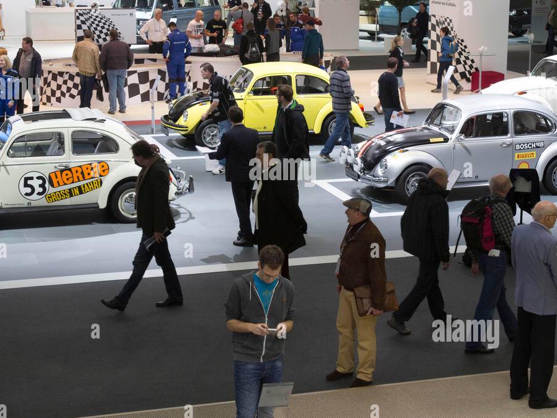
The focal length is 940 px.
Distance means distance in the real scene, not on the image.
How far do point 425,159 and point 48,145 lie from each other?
544 centimetres

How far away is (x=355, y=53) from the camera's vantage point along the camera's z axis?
103 feet

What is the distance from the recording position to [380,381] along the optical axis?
857 centimetres

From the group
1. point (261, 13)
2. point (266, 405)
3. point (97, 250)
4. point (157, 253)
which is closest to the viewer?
point (266, 405)

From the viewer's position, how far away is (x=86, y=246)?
492 inches

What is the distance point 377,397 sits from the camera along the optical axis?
8185 mm

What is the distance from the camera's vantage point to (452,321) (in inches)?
389

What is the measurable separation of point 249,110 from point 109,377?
9.59 meters

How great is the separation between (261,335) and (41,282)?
532 centimetres

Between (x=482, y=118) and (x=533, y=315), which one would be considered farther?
(x=482, y=118)

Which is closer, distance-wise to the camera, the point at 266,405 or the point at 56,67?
the point at 266,405

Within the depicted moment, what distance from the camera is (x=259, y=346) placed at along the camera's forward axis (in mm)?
6589

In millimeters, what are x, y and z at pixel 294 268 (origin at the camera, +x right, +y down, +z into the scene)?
(194, 736, 11710)

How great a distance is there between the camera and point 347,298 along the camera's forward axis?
8.29 m

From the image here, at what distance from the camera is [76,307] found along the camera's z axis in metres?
10.4

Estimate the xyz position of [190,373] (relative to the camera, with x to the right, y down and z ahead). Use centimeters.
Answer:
(-82, 153, 876)

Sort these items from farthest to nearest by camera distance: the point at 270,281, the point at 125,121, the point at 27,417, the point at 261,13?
1. the point at 261,13
2. the point at 125,121
3. the point at 27,417
4. the point at 270,281

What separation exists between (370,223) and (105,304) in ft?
11.2

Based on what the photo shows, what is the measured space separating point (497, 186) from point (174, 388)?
11.7ft

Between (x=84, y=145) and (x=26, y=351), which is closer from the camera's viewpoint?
(x=26, y=351)

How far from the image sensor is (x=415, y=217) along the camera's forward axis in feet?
30.1

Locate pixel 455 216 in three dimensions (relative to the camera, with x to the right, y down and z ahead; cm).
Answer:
(264, 11, 1396)

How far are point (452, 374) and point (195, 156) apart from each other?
31.5 ft
